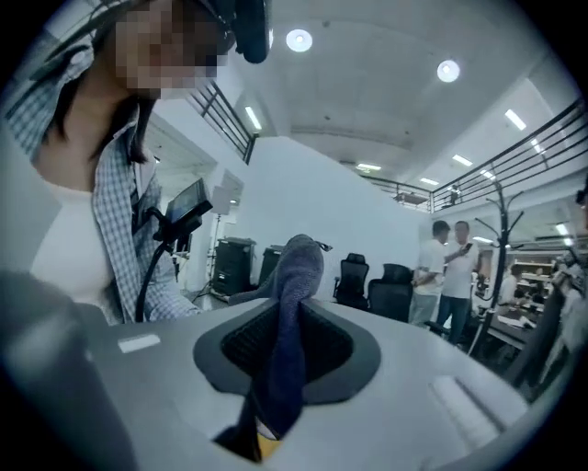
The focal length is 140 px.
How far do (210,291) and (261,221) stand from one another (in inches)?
56.39

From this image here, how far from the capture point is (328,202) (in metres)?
2.27

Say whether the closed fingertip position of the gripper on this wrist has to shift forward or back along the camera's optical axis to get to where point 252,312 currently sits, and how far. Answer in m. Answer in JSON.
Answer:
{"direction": "back", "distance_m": 0.028}

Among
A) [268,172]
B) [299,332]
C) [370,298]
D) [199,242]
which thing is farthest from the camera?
[268,172]

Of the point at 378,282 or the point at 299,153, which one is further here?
the point at 299,153

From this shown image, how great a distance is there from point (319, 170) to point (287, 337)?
2.52m

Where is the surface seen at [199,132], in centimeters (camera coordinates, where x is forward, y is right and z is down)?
(164.7, -148.8, -154.6)

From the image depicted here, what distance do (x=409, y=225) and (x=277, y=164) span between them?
2740 millimetres

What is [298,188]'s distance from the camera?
231.6cm

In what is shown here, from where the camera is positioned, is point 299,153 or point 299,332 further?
point 299,153

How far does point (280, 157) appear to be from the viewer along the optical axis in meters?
2.40

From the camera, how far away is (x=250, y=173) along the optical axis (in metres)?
2.50

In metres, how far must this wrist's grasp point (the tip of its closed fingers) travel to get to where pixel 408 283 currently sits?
1.31

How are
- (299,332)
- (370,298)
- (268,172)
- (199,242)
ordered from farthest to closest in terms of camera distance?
(268,172), (199,242), (370,298), (299,332)

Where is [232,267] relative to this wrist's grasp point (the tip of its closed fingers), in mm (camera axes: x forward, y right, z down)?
(1796, -899, 479)

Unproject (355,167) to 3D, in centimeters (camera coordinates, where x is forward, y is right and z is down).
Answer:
(269.7, 131.3, -136.8)

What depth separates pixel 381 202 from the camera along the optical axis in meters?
2.23

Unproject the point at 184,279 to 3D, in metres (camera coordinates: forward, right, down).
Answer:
(1.942, -1.901, 0.830)

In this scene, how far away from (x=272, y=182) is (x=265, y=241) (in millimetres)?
1056

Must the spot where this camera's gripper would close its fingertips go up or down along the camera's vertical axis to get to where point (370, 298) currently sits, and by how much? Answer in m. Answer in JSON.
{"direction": "down", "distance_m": 0.443}

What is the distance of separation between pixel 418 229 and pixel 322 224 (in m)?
1.90

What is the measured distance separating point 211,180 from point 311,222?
1.84m

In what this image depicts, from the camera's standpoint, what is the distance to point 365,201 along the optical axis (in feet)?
7.37

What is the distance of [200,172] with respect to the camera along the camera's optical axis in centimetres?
217.0

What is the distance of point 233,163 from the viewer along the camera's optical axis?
2.35 metres

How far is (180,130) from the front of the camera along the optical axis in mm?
1358

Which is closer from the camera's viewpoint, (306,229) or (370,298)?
(370,298)
